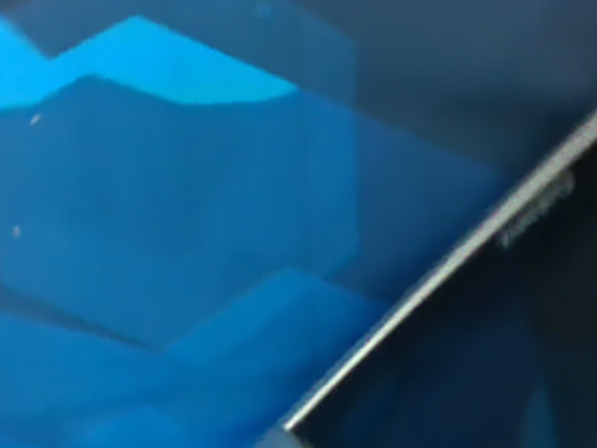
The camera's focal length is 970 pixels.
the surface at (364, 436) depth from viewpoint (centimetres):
40.9
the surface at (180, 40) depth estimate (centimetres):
43.0
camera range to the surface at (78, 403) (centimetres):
44.1
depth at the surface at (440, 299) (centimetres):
43.2
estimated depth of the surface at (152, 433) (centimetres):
45.5
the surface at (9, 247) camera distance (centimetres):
42.1
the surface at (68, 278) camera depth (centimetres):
43.1
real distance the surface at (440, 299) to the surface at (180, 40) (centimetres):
16.1
